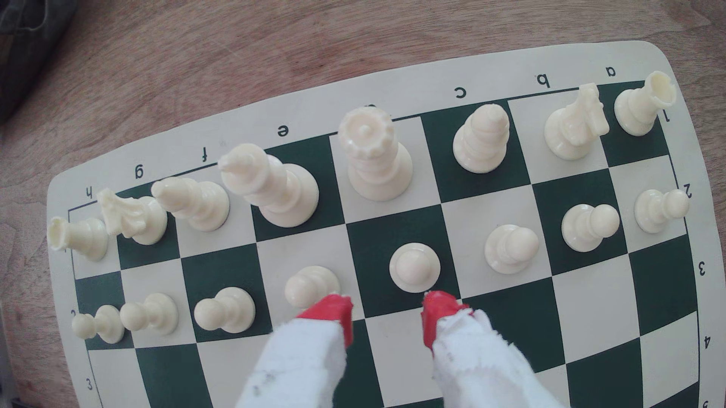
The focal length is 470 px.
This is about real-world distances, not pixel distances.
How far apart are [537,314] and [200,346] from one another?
0.140 metres

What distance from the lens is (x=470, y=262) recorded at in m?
0.175

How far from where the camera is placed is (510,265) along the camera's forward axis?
168mm

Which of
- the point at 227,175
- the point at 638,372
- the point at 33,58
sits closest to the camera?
the point at 227,175

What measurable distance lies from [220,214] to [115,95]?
3.98 inches

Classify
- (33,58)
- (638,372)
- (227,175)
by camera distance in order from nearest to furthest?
1. (227,175)
2. (638,372)
3. (33,58)

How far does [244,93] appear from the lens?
7.62 inches

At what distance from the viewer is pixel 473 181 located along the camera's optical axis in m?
0.179

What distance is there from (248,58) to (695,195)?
0.716ft

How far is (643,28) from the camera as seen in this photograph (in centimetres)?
18.4

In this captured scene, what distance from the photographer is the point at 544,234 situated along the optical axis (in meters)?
0.174

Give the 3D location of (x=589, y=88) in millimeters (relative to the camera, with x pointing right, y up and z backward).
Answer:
(72, 43, -142)

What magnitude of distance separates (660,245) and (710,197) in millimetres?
43

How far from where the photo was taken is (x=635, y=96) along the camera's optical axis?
0.532 feet

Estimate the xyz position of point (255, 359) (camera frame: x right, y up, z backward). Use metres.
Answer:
(-0.052, -0.060, -0.176)

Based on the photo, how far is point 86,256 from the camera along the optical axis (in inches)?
7.21

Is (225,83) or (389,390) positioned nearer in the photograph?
(389,390)

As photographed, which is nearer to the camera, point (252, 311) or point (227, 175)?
point (227, 175)

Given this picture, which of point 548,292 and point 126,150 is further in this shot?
point 126,150

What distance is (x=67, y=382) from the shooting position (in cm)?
18.3

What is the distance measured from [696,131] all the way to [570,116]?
86mm

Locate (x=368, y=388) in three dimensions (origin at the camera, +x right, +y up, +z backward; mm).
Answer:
(-5, -69, -171)

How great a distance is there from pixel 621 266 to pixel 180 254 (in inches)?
7.38
